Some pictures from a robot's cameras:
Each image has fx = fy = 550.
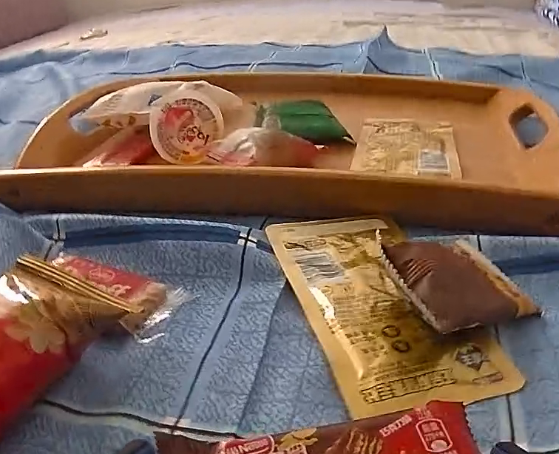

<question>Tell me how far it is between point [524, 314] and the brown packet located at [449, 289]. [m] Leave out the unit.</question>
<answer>0.037</answer>
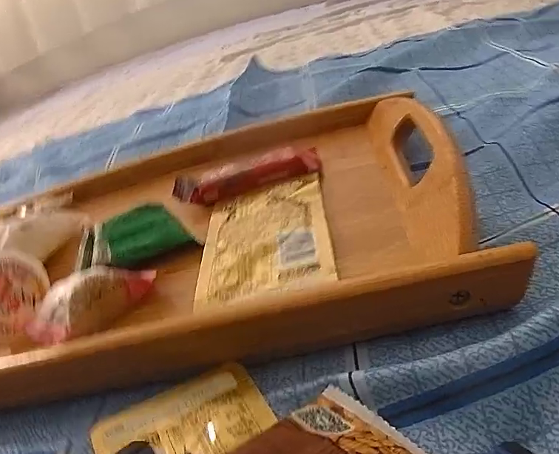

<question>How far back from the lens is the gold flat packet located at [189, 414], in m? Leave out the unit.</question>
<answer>0.188</answer>
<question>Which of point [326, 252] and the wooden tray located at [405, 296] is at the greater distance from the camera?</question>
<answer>point [326, 252]</answer>
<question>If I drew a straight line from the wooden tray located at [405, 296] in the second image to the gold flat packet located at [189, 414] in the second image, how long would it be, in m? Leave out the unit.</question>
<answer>0.088</answer>
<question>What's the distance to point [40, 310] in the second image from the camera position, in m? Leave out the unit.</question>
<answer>0.244</answer>
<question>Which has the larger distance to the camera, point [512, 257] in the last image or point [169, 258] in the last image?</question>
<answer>point [169, 258] in the last image</answer>
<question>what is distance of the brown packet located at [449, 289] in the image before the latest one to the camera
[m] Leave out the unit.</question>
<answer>0.190</answer>
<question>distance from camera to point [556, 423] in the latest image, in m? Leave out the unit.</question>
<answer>0.140</answer>
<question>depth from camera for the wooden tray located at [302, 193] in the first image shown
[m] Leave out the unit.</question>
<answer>0.283</answer>
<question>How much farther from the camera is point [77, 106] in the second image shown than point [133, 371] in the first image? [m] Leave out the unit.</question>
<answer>0.906</answer>
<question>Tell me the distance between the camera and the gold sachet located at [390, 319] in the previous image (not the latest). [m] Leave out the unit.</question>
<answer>0.201</answer>
